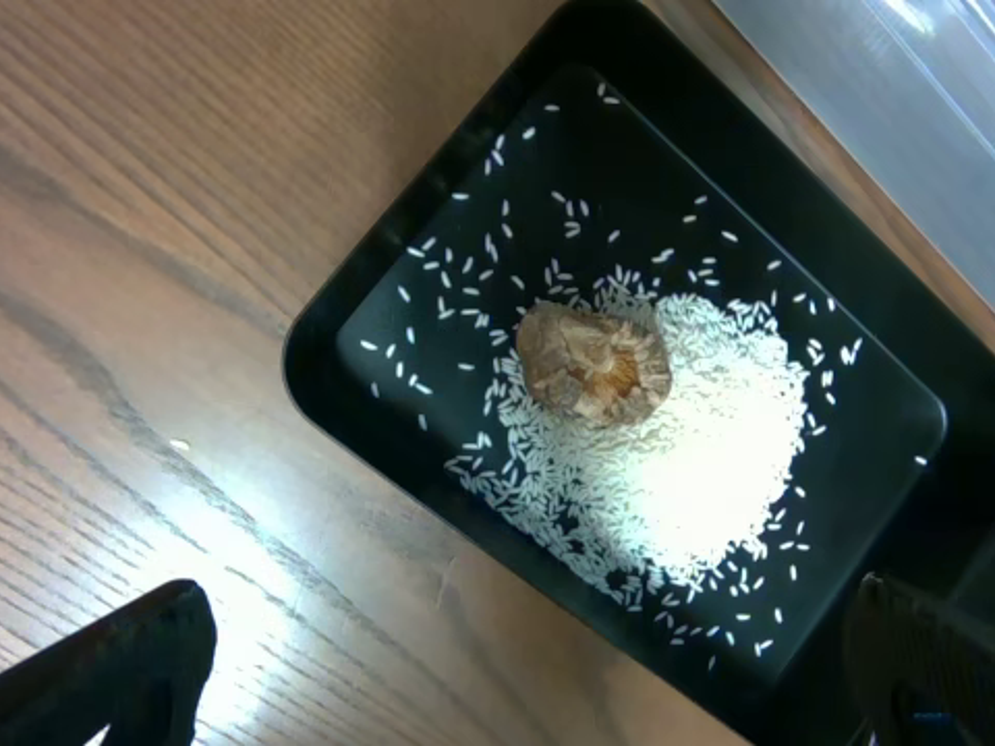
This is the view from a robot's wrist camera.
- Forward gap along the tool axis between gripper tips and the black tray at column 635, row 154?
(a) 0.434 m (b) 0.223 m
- (b)
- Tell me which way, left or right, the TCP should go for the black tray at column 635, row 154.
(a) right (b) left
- (a)
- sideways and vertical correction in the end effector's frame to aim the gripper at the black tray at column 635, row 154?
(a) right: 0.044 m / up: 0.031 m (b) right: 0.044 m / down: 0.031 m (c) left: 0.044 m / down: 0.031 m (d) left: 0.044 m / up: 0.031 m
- (a)
